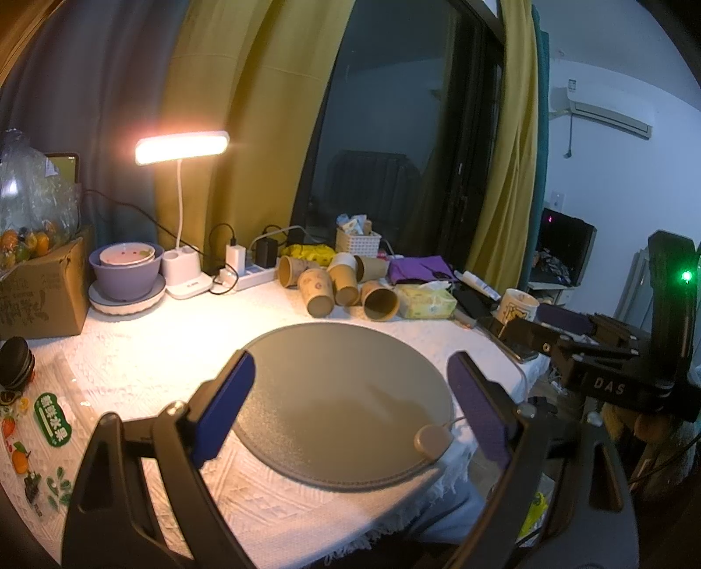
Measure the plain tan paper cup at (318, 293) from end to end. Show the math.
True size ≈ 10.4 cm
Opposite edges: (309, 268), (326, 316)
Size in pixels = √((326 - 309)² + (316 - 268)²) = 51 px
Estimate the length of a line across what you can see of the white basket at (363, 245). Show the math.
True size ≈ 12.1 cm
Opposite edges: (335, 240), (379, 245)
Size in pixels = √((379 - 335)² + (245 - 240)²) = 44 px
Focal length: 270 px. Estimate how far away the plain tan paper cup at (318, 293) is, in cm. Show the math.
Distance from the camera = focal length × true size / size in pixels = 270 × 10.4 / 51 = 55.1 cm
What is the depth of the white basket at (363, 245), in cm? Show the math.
Distance from the camera = focal length × true size / size in pixels = 270 × 12.1 / 44 = 74.2 cm
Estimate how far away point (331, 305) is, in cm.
50.9
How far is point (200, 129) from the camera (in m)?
0.395
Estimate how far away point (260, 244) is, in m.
0.605
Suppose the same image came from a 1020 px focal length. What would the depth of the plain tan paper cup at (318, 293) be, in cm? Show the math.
Distance from the camera = focal length × true size / size in pixels = 1020 × 10.4 / 51 = 208.0 cm
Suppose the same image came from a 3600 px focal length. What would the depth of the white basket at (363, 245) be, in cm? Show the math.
Distance from the camera = focal length × true size / size in pixels = 3600 × 12.1 / 44 = 990.0 cm
